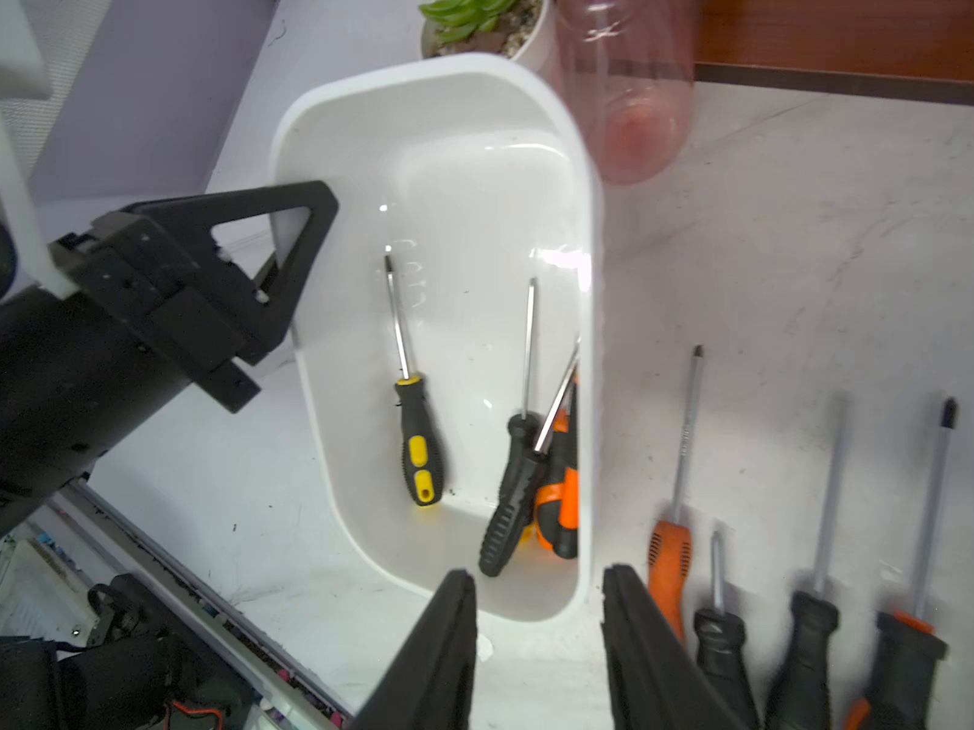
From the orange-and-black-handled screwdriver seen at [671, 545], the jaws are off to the left as seen in the photo.
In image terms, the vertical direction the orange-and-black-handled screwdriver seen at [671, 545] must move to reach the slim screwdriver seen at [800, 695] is down.
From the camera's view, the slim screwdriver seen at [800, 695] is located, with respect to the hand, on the right.
